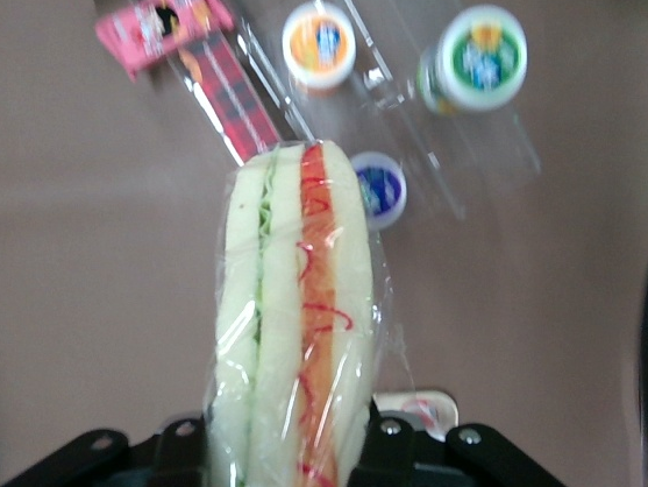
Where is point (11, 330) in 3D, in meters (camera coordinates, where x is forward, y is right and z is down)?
(0.552, -0.384, 0.106)

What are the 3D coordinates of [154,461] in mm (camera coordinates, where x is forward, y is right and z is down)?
(95, -36, 46)

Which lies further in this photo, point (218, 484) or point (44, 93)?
point (44, 93)

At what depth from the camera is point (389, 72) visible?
0.492m

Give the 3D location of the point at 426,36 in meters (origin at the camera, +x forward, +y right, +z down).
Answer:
(0.484, 0.113, -0.228)

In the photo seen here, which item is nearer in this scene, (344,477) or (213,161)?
(344,477)

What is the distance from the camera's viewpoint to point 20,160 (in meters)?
0.508

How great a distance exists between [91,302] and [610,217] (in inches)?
25.08

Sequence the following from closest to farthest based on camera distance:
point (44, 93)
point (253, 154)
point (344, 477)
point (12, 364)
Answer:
point (344, 477) → point (253, 154) → point (44, 93) → point (12, 364)

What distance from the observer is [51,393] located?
0.572 m

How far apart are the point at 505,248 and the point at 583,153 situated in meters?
0.142

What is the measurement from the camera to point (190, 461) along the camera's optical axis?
0.095m

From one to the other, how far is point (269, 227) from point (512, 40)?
212 millimetres

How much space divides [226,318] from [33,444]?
2.014 feet

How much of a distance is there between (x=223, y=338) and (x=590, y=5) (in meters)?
0.555

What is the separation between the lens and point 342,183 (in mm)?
166

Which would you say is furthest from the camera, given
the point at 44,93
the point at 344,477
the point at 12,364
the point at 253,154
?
the point at 12,364

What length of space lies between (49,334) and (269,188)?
51.4 centimetres

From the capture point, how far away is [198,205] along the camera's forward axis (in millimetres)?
522

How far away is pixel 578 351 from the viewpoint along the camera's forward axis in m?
0.571

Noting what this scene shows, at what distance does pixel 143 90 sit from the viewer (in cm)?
49.3

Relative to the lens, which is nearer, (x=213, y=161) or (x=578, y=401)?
(x=213, y=161)

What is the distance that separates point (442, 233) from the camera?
0.534 metres
